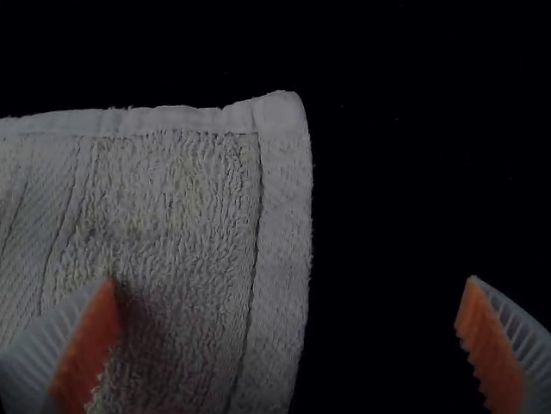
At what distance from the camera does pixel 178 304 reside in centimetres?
12.5

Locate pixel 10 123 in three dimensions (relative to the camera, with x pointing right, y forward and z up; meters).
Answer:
(-0.098, 0.142, 0.033)

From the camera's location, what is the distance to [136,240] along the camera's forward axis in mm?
129

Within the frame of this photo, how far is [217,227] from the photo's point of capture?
13.0 centimetres

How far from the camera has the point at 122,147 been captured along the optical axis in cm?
13.7

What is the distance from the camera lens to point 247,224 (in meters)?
0.131

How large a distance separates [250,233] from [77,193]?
0.055 metres

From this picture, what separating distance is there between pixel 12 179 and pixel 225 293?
82 mm

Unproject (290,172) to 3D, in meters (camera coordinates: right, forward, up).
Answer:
(0.003, 0.136, 0.012)

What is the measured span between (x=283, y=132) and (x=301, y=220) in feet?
0.090

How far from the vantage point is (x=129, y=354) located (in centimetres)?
12.1

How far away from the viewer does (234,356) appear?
0.122 m

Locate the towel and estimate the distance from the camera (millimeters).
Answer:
[173,191], 133 millimeters

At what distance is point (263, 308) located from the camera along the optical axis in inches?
4.93
